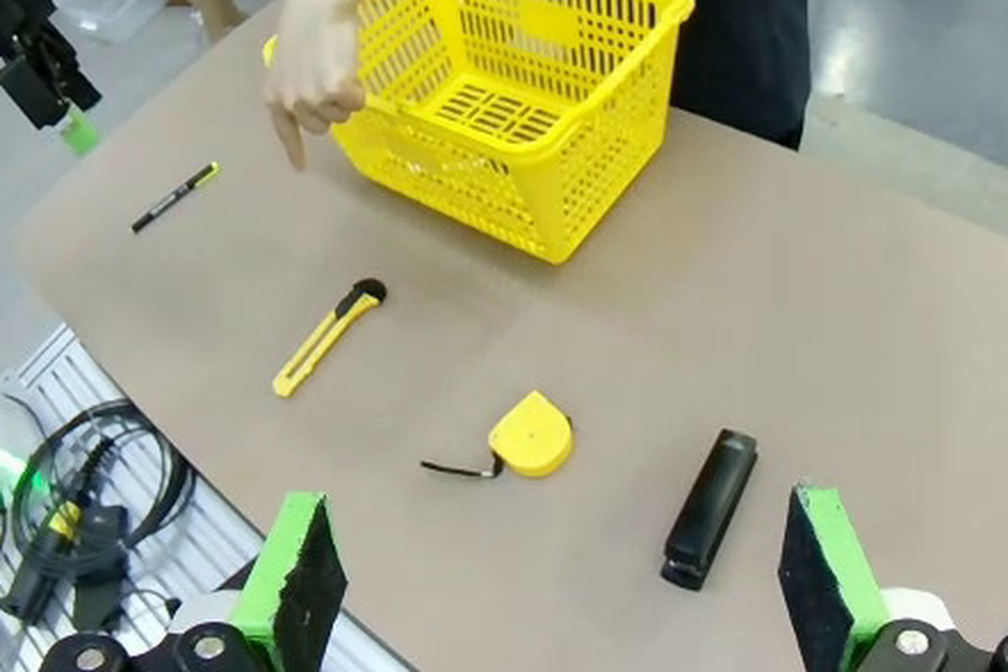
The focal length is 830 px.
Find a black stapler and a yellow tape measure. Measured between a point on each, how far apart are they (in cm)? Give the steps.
Black stapler: pixel (708, 509), depth ≈ 55.9 cm
Yellow tape measure: pixel (530, 433), depth ≈ 63.9 cm
Difference across the image ≈ 13.3 cm
Depth difference = 63.9 - 55.9 = 8.0 cm
Total distance = √(difference across the image² + depth difference²) = √(13.3² + 8.0²) = 15.5 cm
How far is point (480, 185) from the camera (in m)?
0.711
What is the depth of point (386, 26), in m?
0.865
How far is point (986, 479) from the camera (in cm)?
57.1
